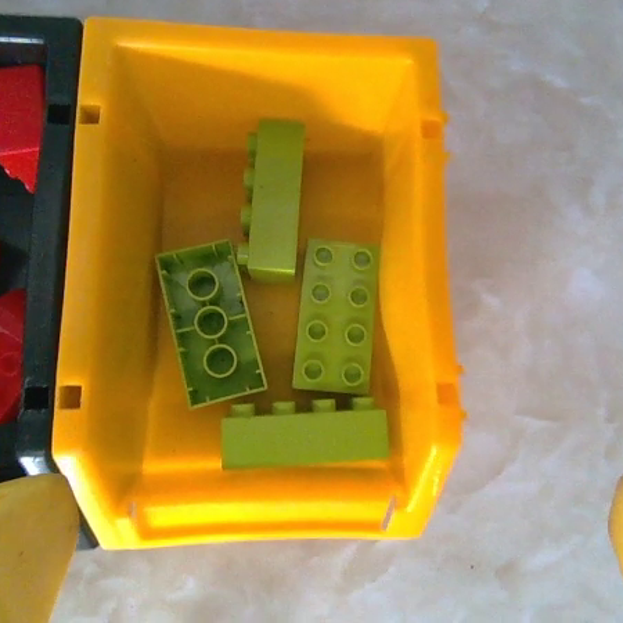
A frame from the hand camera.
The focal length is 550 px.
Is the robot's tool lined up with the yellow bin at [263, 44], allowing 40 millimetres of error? No.
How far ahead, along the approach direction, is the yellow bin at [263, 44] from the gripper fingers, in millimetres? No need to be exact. 132
